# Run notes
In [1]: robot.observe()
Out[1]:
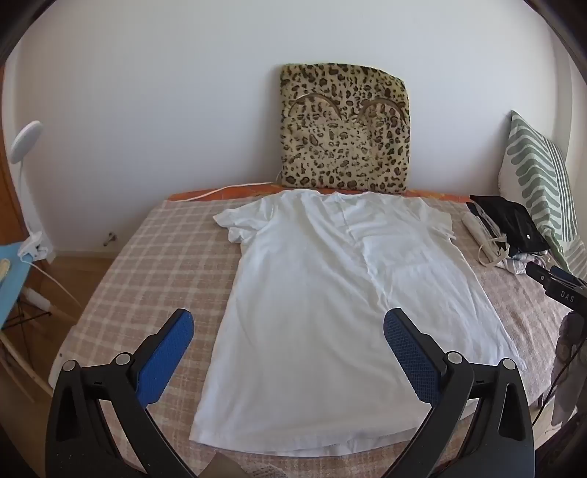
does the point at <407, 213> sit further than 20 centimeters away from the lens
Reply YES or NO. YES
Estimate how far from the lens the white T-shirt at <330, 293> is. 29.9 centimeters
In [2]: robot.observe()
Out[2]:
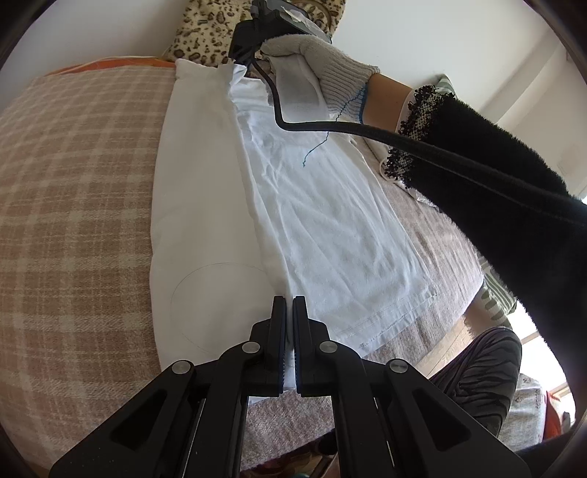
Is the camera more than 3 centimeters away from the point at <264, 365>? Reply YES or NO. YES
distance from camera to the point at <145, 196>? 15.0 centimeters
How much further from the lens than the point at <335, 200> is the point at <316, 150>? 5.0 centimeters
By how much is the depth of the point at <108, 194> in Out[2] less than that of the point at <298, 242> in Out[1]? 25.6 centimeters
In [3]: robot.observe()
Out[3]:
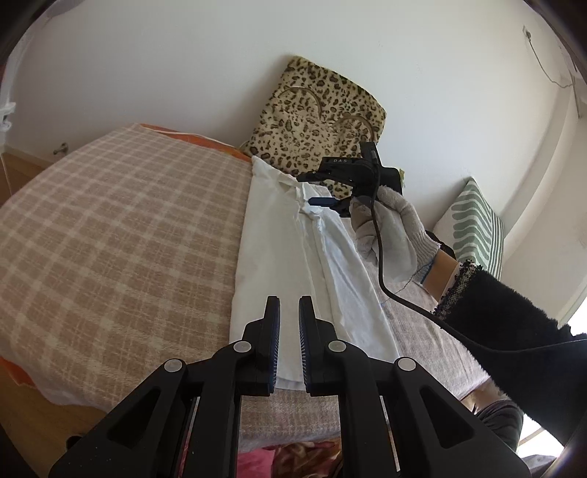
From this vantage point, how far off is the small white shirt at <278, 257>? 30.5 centimeters
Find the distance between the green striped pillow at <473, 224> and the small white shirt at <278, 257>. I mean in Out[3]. 92.8 centimeters
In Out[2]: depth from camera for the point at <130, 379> 8.4 centimeters
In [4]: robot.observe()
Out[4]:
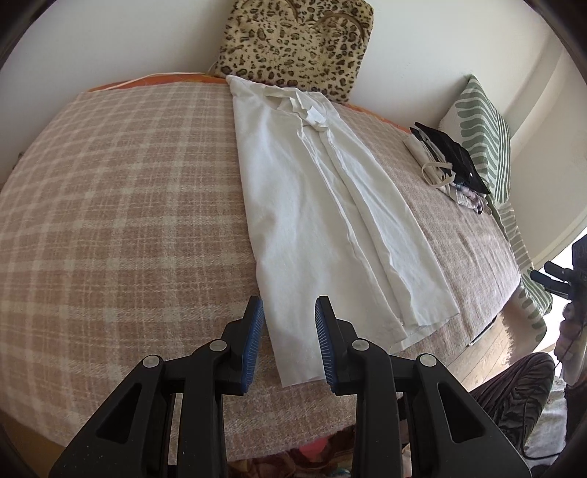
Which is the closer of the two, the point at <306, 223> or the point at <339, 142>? the point at <306, 223>
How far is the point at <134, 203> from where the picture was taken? 16.7 centimeters
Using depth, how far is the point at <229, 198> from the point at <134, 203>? 9.3 centimeters
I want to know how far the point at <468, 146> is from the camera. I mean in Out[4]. 63.1 centimeters
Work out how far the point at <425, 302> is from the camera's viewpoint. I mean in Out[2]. 24.4 centimeters
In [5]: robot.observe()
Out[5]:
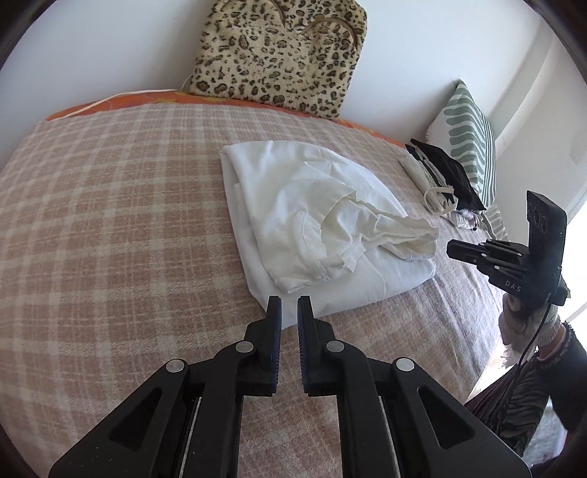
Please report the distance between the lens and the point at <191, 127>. 26.8 centimeters
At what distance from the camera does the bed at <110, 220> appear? 15.0 centimeters
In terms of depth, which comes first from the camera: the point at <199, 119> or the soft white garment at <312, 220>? the soft white garment at <312, 220>
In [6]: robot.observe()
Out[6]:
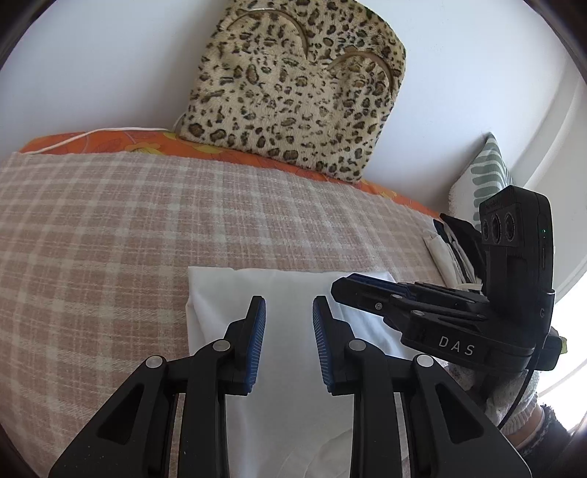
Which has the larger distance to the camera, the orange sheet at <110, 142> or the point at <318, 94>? the point at <318, 94>
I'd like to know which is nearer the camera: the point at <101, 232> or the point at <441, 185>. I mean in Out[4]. the point at <101, 232>
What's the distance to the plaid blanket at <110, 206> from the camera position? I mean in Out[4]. 15.7 centimeters
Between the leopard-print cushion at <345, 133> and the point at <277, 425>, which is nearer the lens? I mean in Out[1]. the point at <277, 425>
